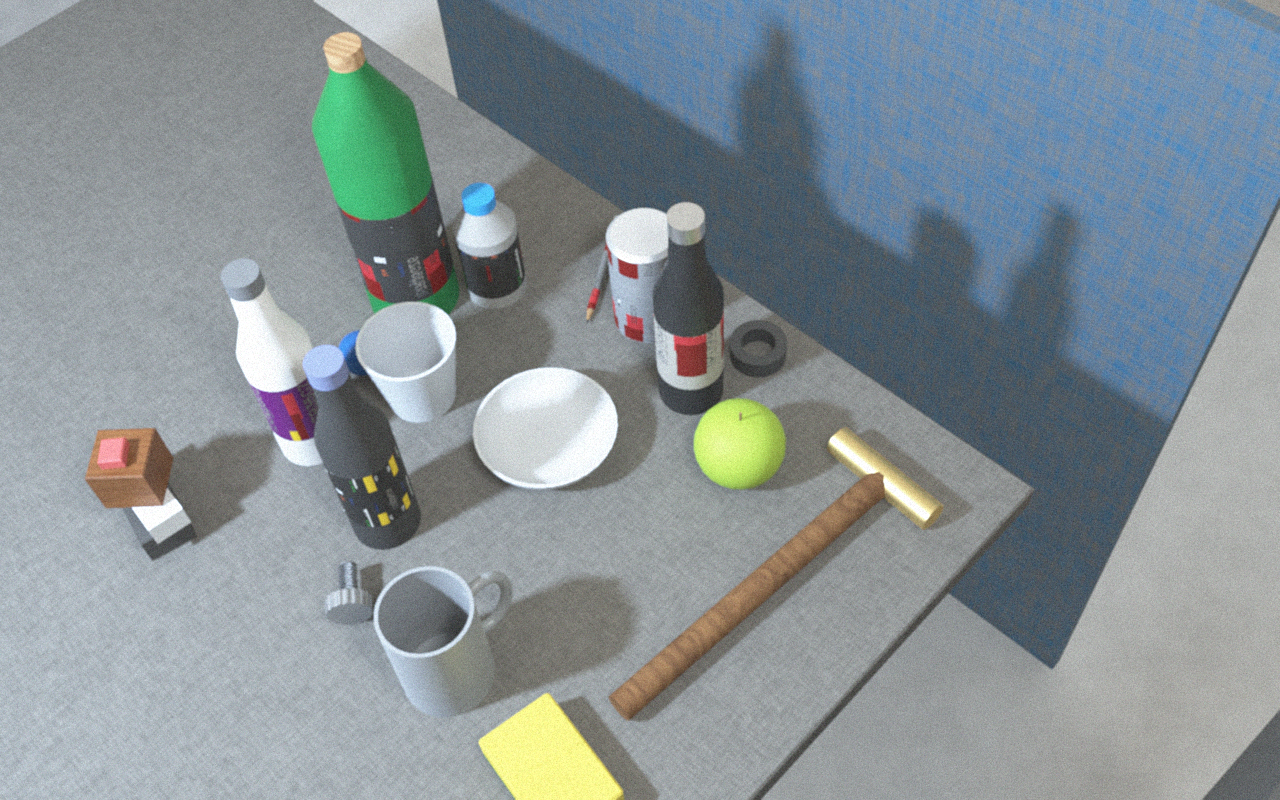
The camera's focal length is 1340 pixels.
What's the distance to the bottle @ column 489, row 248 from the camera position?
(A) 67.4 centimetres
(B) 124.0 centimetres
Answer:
(B)
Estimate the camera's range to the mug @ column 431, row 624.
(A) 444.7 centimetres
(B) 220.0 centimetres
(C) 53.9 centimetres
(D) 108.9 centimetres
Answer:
(D)
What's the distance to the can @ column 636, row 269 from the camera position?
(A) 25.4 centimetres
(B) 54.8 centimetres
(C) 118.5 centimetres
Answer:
(C)
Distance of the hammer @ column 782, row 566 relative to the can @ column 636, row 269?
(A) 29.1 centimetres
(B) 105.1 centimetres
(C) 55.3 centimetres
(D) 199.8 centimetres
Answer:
(A)
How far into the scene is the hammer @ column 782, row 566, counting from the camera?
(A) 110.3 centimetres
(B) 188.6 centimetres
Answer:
(A)
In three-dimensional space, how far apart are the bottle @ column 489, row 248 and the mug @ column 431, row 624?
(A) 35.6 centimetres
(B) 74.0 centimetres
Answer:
(A)
